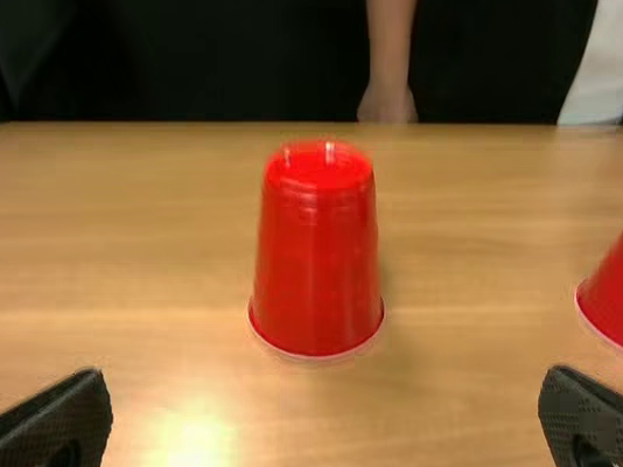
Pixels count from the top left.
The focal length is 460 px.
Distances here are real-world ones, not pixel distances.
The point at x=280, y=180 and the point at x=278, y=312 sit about 8 cm from each other.
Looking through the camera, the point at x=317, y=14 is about 57 cm away.
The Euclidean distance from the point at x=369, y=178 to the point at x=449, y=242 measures 17 cm.
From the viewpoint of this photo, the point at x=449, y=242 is 39 cm away.
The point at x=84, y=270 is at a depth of 35 cm.
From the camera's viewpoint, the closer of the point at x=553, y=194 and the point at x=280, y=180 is the point at x=280, y=180.
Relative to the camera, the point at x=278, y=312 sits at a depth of 27 cm.
